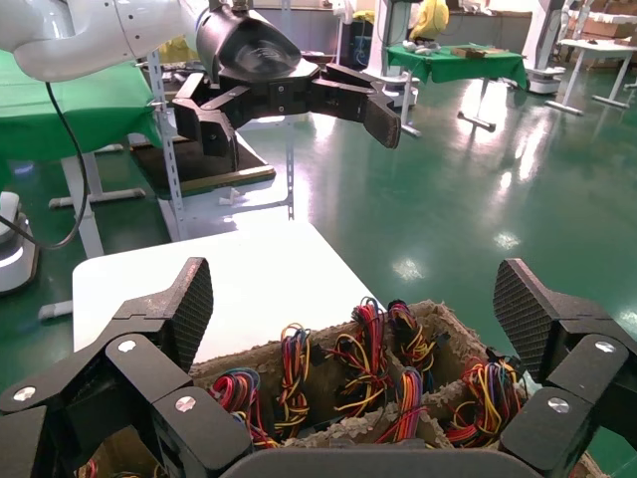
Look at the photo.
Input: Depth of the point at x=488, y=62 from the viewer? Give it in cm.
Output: About 322.5 cm.
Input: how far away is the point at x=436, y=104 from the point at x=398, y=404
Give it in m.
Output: I get 4.067 m.
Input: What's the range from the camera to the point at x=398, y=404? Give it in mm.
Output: The camera is 404 mm from the point at x=398, y=404.
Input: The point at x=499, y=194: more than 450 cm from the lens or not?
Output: No
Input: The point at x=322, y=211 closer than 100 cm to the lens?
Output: No
